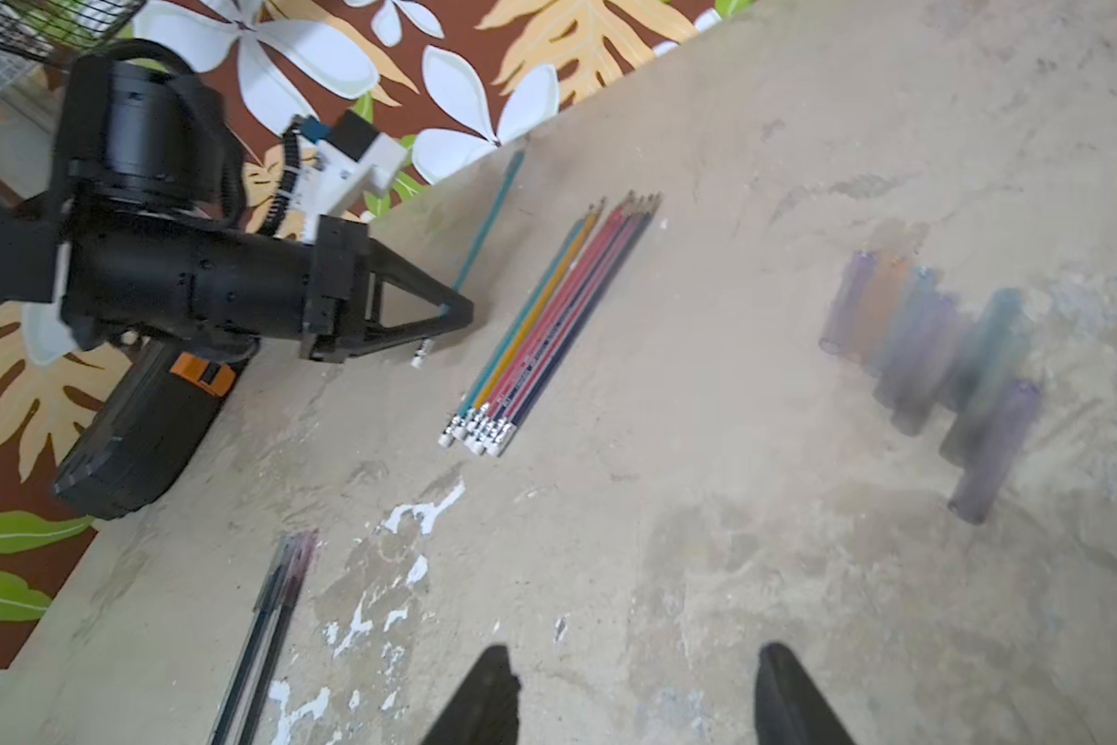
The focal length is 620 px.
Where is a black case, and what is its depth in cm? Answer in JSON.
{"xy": [136, 446], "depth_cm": 58.8}
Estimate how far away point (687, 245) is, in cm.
36.1
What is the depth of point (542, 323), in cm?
39.2
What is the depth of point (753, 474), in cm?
24.8
